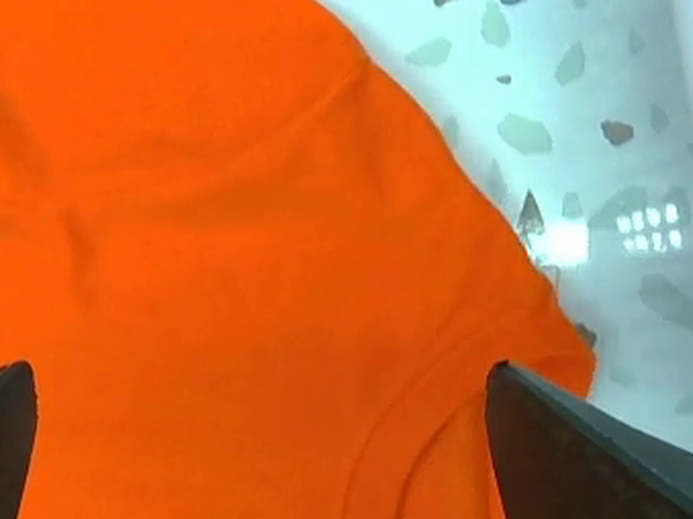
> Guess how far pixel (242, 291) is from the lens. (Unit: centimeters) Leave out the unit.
31.8
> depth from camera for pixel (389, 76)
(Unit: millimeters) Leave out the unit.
301
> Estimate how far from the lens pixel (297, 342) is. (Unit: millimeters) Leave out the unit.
315
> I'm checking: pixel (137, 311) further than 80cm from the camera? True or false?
false
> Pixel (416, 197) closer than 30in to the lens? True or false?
true
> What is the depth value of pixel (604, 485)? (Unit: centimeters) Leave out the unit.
10.1
